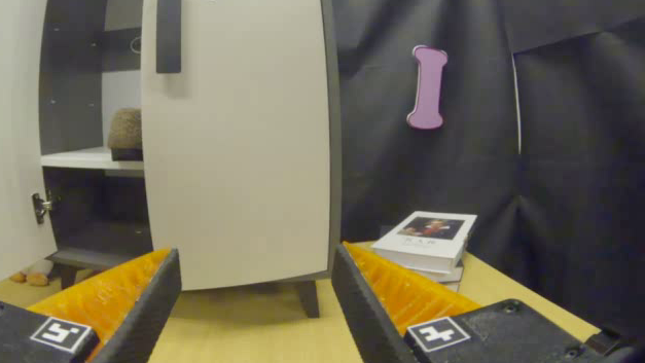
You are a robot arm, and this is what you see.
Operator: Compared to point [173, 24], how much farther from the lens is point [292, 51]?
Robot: 8.1 cm
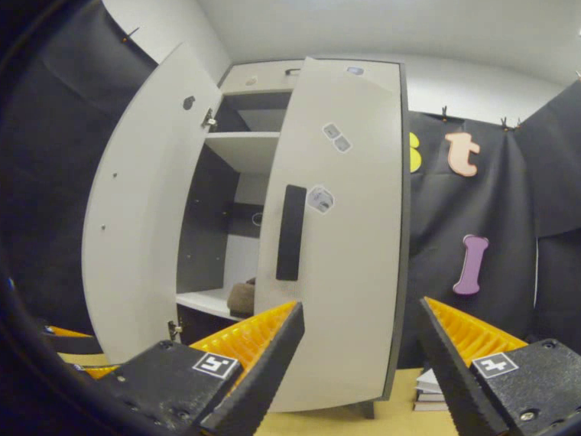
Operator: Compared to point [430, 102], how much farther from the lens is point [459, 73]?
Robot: 24.6 cm
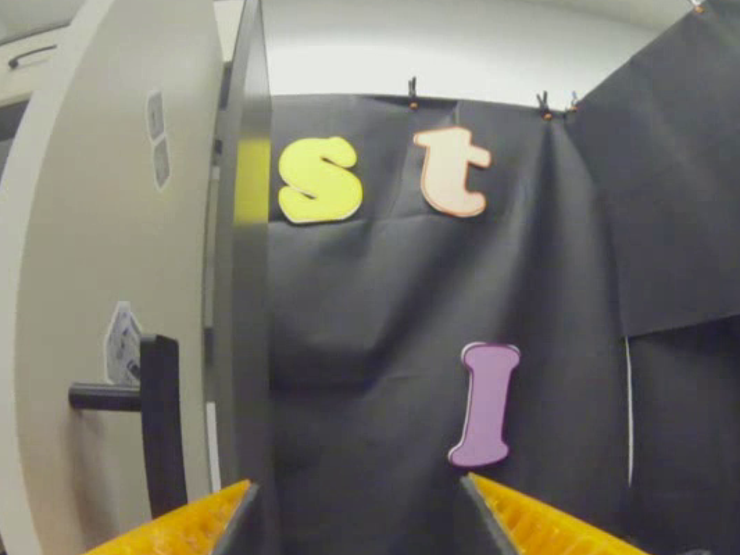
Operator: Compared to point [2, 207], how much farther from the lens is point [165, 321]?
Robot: 13.7 cm
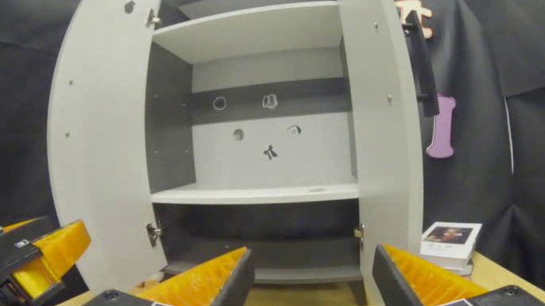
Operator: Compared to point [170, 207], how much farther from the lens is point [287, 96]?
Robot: 14.9 cm
